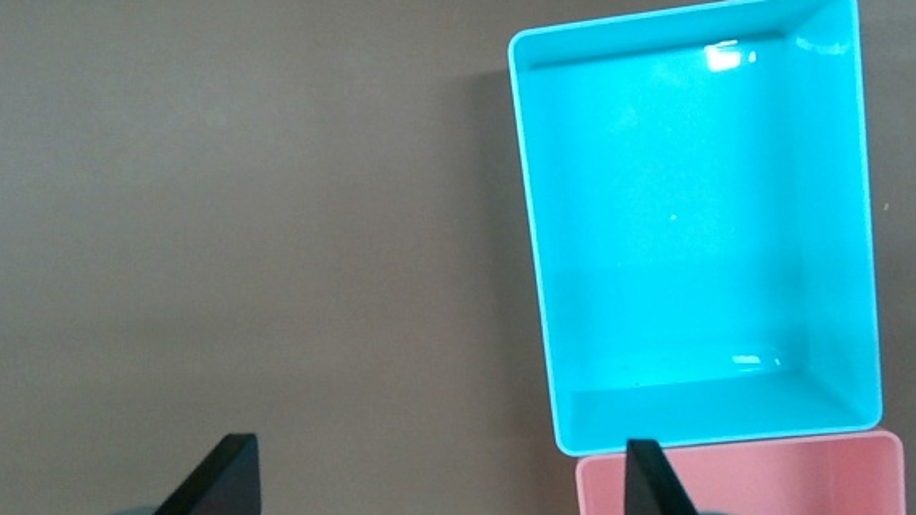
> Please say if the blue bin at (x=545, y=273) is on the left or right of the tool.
Right, no doubt.
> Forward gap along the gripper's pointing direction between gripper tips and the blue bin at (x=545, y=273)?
Something like 330 millimeters.
